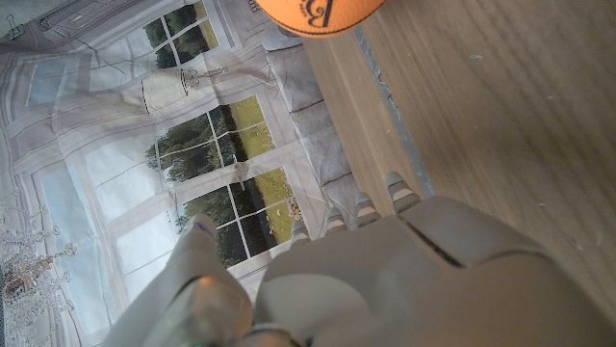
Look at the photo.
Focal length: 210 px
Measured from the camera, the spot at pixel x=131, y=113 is 52.9 centimetres away.
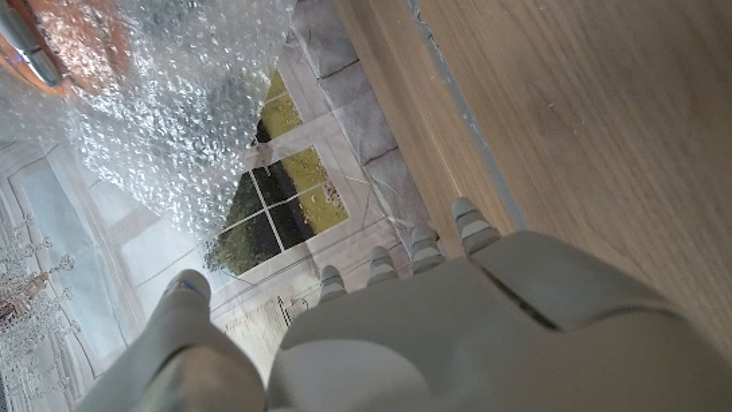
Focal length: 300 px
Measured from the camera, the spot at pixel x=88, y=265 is 50.1 centimetres away.
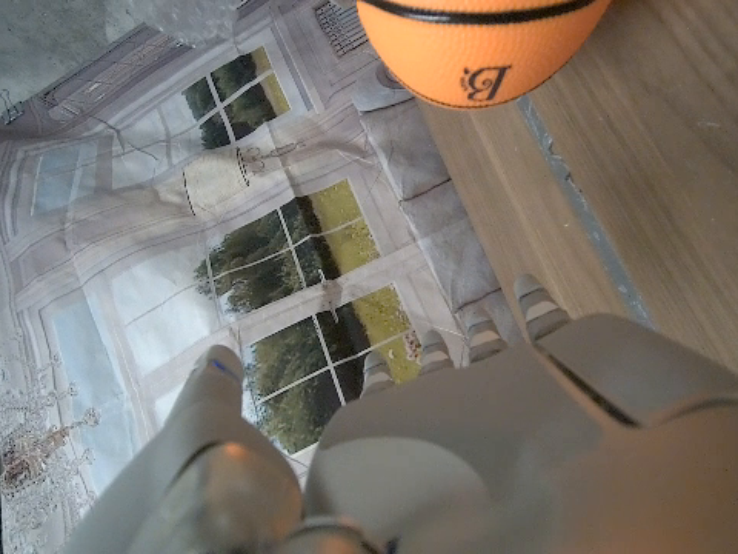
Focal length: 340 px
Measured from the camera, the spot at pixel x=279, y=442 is 43.6 centimetres away.
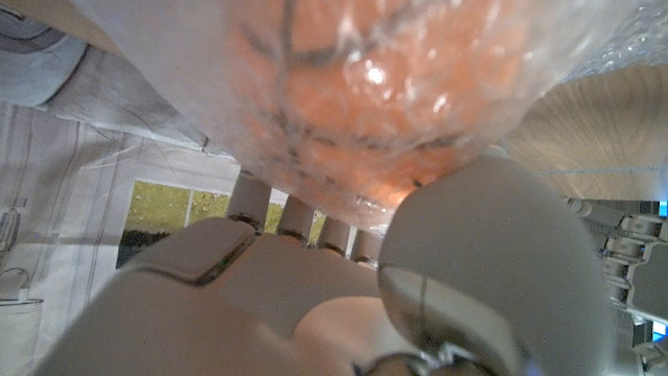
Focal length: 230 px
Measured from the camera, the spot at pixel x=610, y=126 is 25.9 centimetres away.
